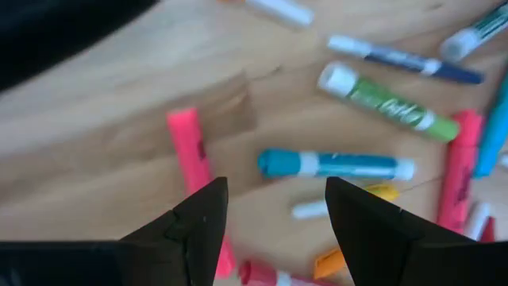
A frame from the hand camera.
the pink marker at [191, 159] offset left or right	Left by 0.05 m.
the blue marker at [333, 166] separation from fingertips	0.09 m.
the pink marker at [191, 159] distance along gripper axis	0.06 m.
